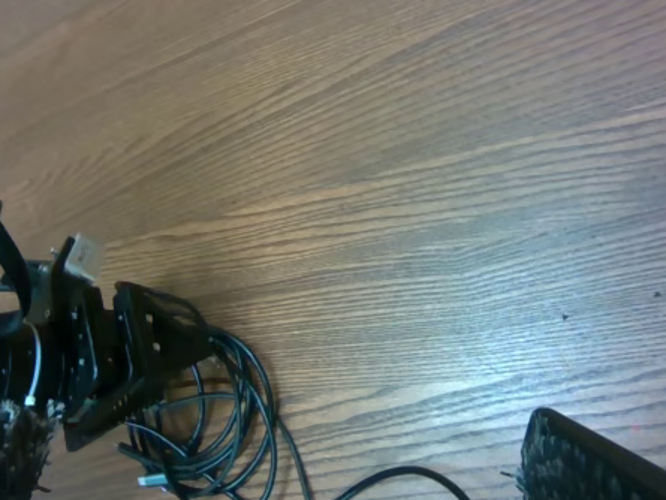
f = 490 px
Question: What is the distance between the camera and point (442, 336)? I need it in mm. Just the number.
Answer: 337

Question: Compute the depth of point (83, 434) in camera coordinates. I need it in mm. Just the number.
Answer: 308

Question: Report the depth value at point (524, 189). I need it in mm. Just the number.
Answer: 347

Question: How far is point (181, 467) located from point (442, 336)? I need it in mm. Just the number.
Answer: 220

